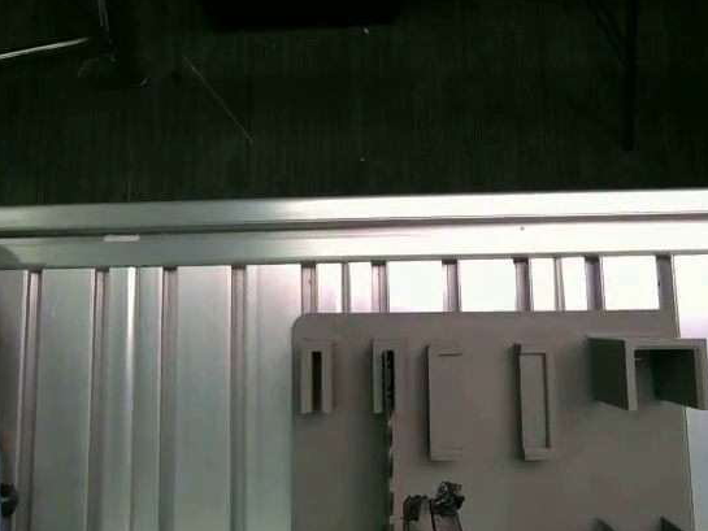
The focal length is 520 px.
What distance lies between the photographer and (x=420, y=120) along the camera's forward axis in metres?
1.077

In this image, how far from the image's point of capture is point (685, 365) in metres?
0.240

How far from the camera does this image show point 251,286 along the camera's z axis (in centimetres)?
28.6

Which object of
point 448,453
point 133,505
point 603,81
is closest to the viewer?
point 448,453

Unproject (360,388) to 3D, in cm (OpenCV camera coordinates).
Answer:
(0.4, 6.6, 27.3)

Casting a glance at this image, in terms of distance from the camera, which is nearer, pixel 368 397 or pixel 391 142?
pixel 368 397

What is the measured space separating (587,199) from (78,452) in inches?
12.35

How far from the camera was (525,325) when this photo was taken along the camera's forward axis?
27.3 cm

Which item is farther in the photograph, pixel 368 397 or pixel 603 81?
pixel 603 81

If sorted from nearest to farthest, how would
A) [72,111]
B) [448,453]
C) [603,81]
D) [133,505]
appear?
1. [448,453]
2. [133,505]
3. [603,81]
4. [72,111]

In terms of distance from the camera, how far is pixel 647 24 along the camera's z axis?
3.522 feet

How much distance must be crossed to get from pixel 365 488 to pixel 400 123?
914 millimetres

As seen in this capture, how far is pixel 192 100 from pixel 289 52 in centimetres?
23.1

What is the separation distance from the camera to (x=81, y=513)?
0.916 ft

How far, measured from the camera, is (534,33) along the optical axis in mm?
1090

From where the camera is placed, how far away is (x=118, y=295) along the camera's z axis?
288 millimetres

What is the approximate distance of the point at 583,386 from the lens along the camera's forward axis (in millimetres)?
269

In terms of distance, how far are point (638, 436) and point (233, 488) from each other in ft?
0.719

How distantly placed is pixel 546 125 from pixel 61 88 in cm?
105.1

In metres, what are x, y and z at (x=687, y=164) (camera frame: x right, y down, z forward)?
(0.687, -0.209, 1.030)

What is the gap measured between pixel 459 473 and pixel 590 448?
7.1cm

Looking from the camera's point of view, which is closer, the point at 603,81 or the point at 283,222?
the point at 283,222

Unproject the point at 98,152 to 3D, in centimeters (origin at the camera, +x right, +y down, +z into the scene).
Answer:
(-55.3, -24.5, 112.3)
